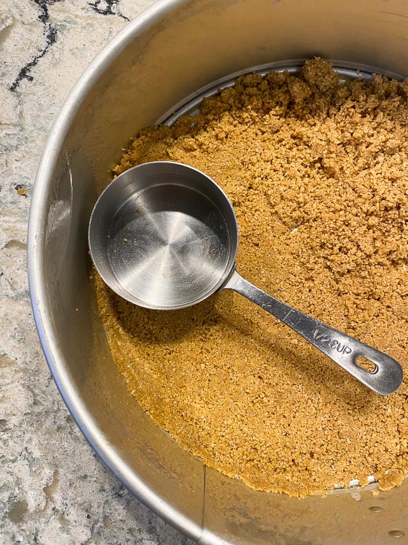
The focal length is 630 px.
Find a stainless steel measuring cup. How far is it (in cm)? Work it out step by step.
Pixel: (198, 258)
Edges: (101, 194), (399, 385)
Size in pixels = sqrt((399 - 101)^2 + (385 - 194)^2) = 354 px
Real size ≈ 17.6 cm
Distance = focal length * real size / size in pixels = 630 * 17.6 / 354 = 31.3 cm
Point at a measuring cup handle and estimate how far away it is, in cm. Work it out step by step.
Pixel: (328, 339)
Edges: (228, 278), (399, 385)
Size in pixels = sqrt((399 - 228)^2 + (385 - 278)^2) = 202 px
Real size ≈ 9.4 cm
Distance = focal length * real size / size in pixels = 630 * 9.4 / 202 = 29.3 cm
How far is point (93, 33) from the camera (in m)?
0.33
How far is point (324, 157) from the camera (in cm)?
31.5
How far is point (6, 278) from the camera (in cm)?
32.1
